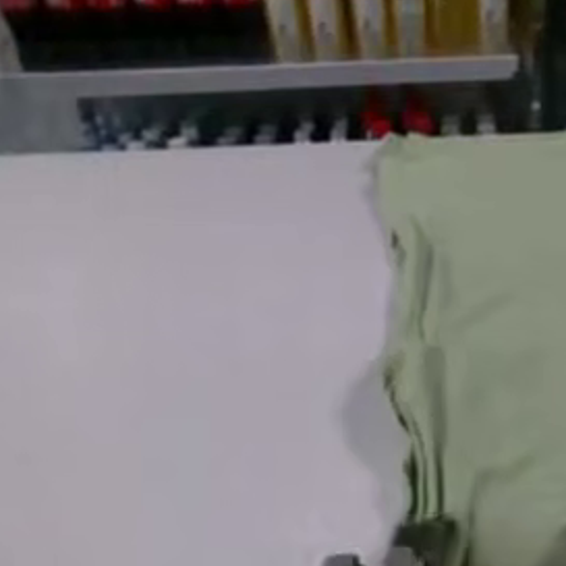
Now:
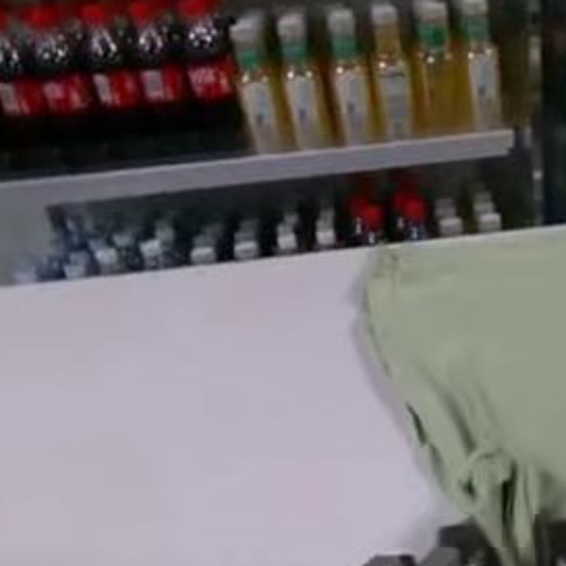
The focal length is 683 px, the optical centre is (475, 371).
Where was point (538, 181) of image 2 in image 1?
[536, 111]
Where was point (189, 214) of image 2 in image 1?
[213, 116]
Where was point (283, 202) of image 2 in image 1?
[300, 110]
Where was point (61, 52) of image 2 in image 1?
out of view
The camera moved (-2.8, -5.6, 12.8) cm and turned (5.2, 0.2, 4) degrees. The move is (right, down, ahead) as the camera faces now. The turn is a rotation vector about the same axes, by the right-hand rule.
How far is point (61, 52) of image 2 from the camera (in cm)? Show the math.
In image 1: out of view, so can't triangulate
Depth ≈ 99.2 cm
